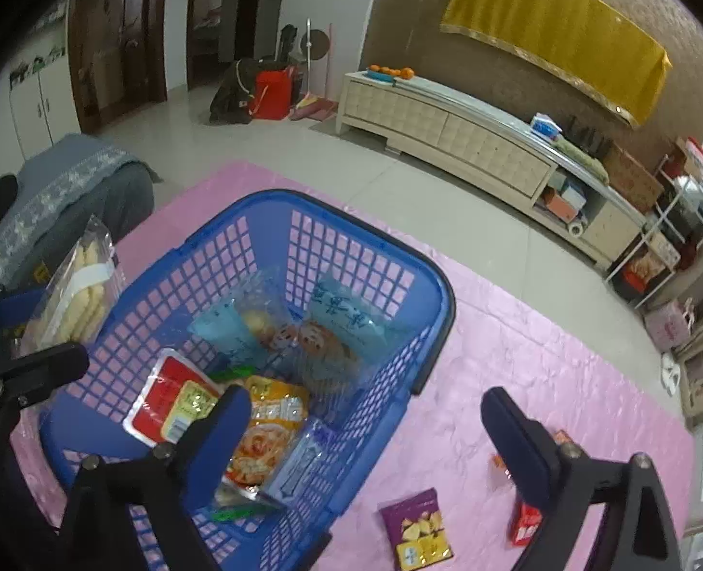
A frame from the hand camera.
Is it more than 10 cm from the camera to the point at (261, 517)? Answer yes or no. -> Yes.
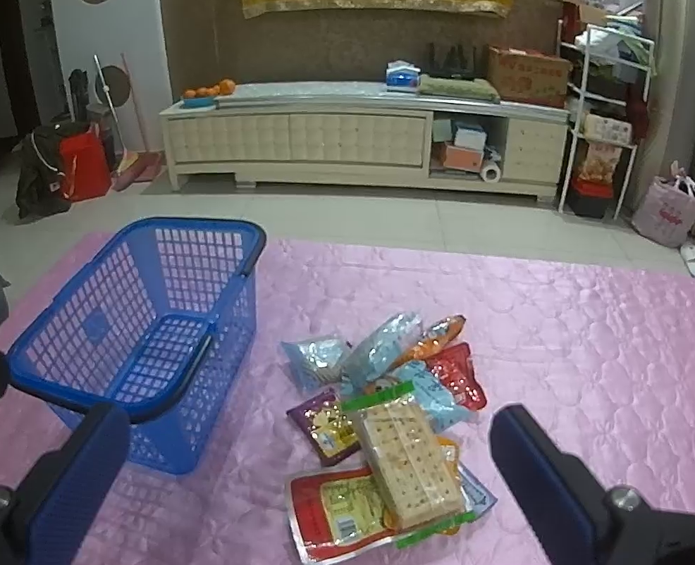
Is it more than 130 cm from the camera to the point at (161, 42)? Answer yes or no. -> Yes.
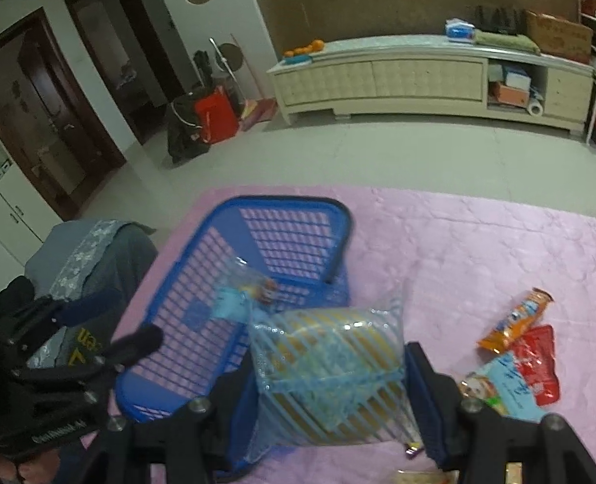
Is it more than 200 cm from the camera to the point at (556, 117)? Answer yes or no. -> No.
